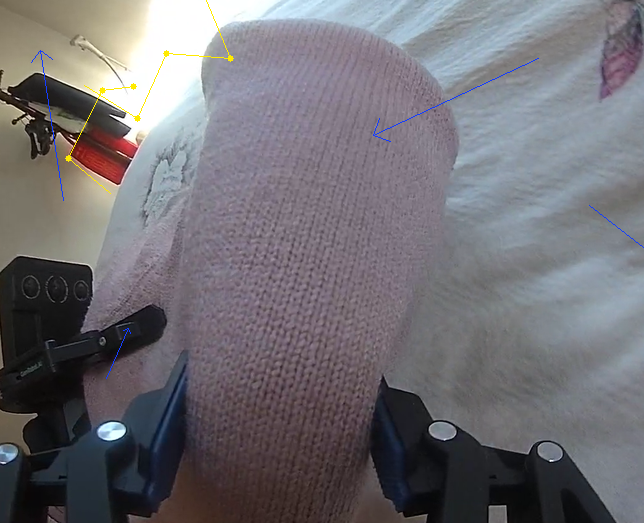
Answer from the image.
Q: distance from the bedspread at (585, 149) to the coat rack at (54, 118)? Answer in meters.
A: 2.301 m
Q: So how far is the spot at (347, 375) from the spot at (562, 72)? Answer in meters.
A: 0.198 m
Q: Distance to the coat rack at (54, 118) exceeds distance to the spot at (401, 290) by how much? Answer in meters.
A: 1.512 m
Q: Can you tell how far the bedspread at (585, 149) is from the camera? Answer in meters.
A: 0.148 m
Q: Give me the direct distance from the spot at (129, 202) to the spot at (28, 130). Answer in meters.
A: 1.722 m
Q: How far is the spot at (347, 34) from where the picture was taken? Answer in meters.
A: 0.126 m
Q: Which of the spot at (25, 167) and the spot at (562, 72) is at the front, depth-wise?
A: the spot at (562, 72)
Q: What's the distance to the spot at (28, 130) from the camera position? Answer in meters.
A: 1.607 m
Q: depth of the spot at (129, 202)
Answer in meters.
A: 0.674 m
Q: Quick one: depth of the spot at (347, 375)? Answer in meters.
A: 0.093 m
